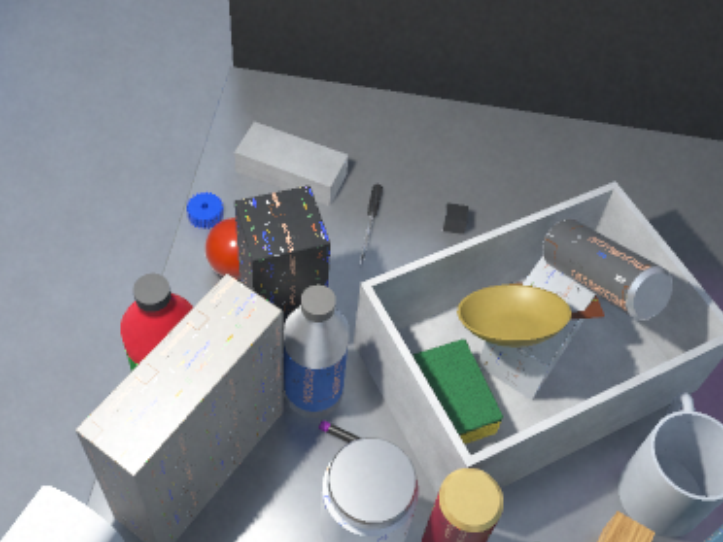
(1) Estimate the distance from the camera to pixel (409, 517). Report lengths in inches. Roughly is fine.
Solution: Approx. 32 inches.
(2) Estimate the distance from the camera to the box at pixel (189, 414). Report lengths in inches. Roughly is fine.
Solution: Approx. 29 inches.
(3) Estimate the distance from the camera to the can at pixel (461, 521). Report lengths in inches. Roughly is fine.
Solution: Approx. 30 inches.
